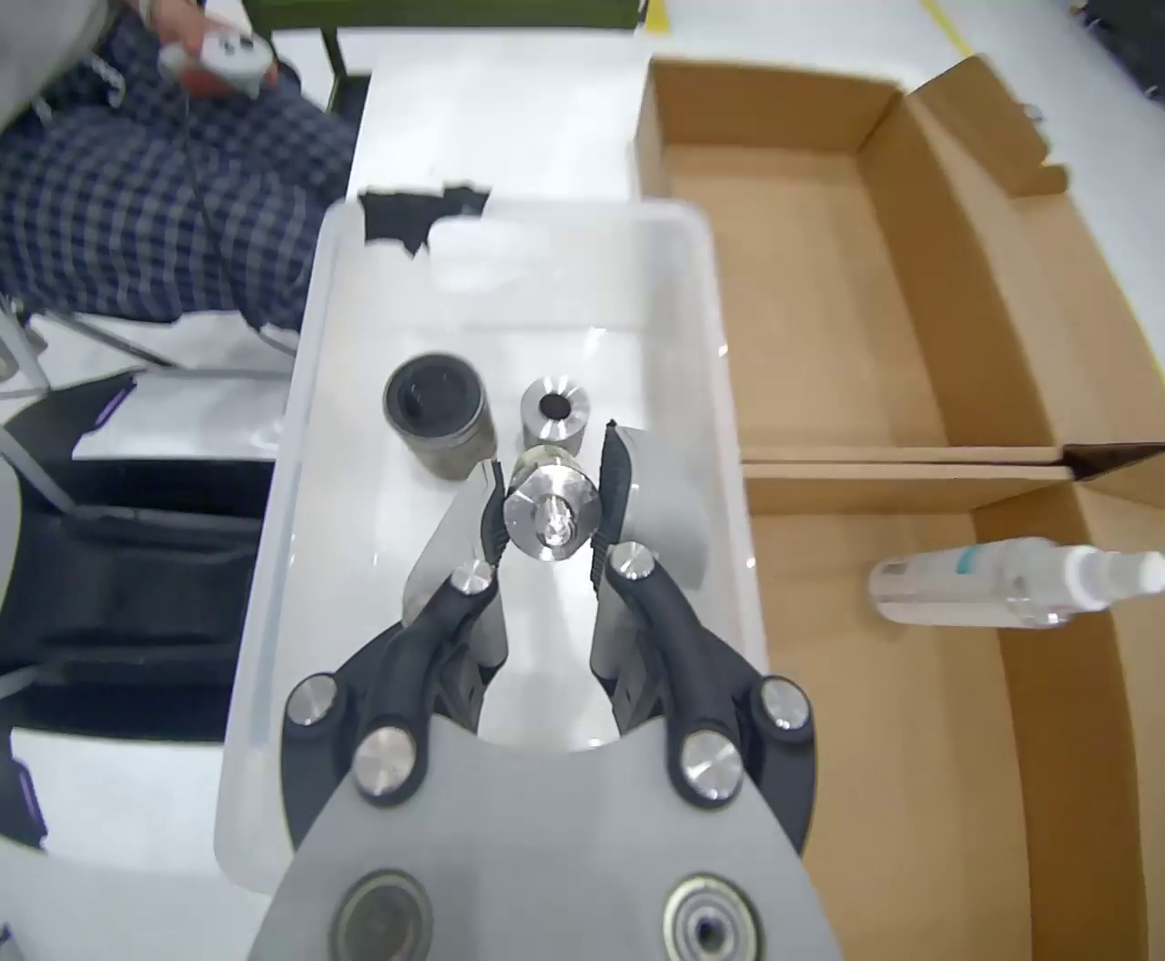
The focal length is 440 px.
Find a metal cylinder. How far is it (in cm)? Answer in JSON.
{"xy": [434, 399], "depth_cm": 23.2}
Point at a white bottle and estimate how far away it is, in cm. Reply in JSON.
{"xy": [1025, 581], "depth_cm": 16.7}
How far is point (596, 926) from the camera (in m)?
0.043
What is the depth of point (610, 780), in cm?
5.6
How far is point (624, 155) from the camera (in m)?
0.367
